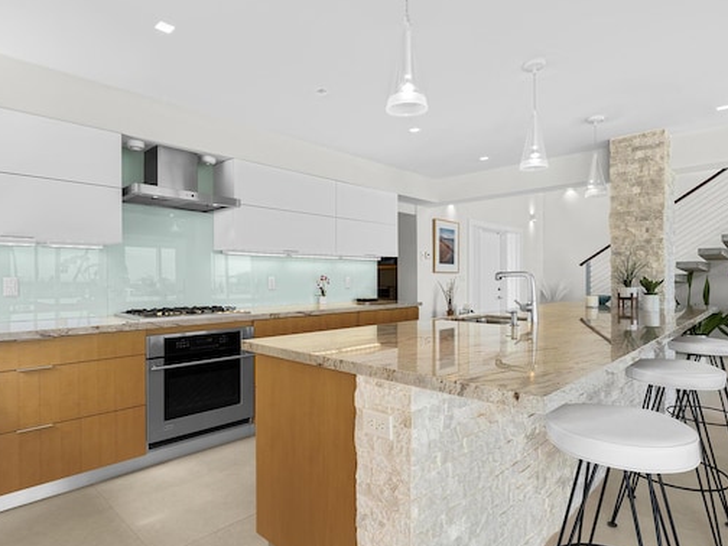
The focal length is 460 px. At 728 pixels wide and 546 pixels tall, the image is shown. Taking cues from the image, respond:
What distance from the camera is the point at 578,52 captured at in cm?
278

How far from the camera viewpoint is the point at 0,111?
8.68ft

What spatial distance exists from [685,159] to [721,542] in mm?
3429

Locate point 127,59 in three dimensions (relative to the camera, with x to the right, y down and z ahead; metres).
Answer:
(-1.42, -1.27, 2.76)

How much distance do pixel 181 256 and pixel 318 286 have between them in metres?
1.54

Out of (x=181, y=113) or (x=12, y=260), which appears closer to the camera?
(x=12, y=260)

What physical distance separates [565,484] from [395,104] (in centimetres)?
201

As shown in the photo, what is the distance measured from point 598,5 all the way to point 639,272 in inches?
106

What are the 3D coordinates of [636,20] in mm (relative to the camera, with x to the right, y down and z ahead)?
(1402, -1298, 2475)

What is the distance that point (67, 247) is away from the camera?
3114 millimetres

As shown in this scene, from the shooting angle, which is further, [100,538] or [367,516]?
[100,538]

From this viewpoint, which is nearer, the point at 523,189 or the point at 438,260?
the point at 523,189

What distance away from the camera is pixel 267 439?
6.20ft

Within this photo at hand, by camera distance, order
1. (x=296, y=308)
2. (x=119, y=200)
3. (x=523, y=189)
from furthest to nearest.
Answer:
(x=523, y=189) → (x=296, y=308) → (x=119, y=200)

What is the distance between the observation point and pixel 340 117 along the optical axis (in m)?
3.79

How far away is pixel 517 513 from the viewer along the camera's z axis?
6.28 ft

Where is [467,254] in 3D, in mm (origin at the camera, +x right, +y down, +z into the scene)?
(1576, -269, 7160)

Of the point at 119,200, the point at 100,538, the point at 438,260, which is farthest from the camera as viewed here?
the point at 438,260

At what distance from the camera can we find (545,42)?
2665mm

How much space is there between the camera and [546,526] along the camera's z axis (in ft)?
7.08

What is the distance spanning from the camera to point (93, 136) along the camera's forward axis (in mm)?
2988

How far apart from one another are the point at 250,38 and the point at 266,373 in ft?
6.06

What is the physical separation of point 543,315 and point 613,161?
2.11 meters
